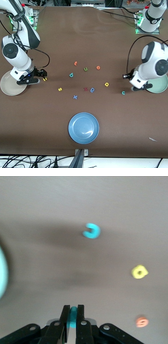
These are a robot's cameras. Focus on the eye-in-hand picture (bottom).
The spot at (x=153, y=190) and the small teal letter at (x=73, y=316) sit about 229 millimeters from each other.
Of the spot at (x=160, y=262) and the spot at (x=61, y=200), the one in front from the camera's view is the spot at (x=61, y=200).
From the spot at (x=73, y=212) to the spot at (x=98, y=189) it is 54 millimeters.
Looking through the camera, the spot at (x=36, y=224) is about 220 millimeters away.
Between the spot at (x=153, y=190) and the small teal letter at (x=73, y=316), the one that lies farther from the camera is the spot at (x=153, y=190).
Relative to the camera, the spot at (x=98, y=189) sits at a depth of 213 millimeters.
